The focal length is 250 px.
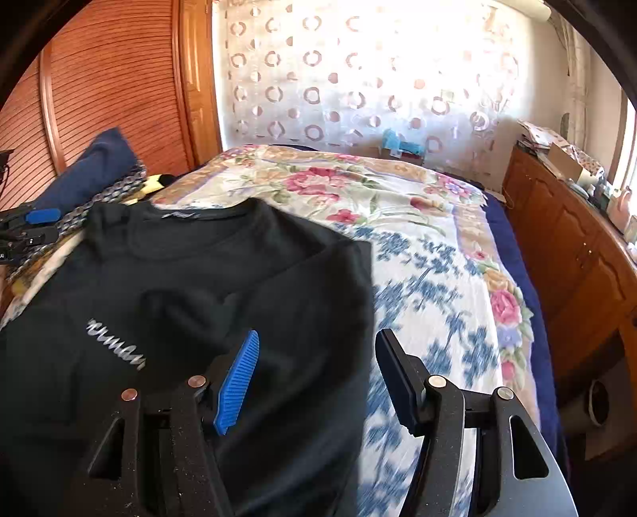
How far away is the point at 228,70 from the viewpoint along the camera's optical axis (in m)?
1.459

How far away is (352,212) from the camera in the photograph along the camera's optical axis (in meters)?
0.779

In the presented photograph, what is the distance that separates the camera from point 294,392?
0.129m

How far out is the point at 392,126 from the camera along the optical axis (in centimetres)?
150.8

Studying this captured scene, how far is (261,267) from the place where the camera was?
0.212 meters

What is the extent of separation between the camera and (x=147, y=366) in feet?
0.460

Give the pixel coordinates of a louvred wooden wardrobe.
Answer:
(112,80)

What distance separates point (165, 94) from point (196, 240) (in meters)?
1.112

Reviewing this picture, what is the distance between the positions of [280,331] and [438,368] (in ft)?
0.375

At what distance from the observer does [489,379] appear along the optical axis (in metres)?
0.138

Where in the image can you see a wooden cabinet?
(577, 255)

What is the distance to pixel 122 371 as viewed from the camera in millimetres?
134

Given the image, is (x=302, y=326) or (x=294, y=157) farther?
(x=294, y=157)

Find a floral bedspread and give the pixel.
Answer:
[398, 207]

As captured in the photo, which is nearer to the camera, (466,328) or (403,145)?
(466,328)

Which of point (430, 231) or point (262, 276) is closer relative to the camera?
point (262, 276)

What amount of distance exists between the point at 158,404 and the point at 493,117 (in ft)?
6.613

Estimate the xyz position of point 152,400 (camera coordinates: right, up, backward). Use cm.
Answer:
(-5.8, -4.5, -6.3)

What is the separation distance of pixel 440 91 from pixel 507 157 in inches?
27.26

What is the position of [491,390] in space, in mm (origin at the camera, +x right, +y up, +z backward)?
(127, -86, -131)
